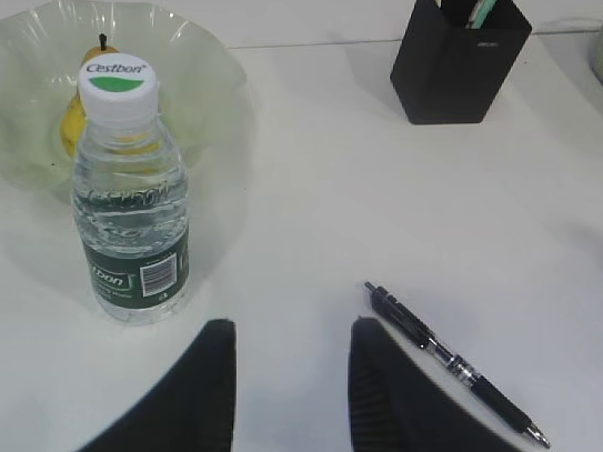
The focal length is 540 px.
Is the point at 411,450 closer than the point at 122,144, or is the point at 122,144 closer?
the point at 411,450

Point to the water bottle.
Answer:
(133, 193)

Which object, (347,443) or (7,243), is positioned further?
(7,243)

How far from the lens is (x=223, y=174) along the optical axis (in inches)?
17.22

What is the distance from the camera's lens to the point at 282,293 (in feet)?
1.243

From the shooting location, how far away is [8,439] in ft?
0.972

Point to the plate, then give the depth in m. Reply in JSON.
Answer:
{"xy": [204, 61], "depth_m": 0.454}

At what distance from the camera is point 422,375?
0.092 meters

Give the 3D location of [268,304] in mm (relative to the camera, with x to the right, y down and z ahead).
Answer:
(-23, 54, 372)

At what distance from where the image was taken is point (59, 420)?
0.306 metres

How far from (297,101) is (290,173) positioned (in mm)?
94

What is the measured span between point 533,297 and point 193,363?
0.368 m

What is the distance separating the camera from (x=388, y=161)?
47.6 cm

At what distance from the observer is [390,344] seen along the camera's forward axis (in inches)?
4.16

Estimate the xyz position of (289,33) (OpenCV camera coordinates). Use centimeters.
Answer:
(-1.3, -20.2, 57.3)

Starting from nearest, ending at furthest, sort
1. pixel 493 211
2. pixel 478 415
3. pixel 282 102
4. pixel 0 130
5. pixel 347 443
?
pixel 347 443
pixel 478 415
pixel 0 130
pixel 493 211
pixel 282 102

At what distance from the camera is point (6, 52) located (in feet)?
1.378

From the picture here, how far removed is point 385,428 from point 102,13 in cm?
46.3

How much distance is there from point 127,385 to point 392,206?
24.2 centimetres
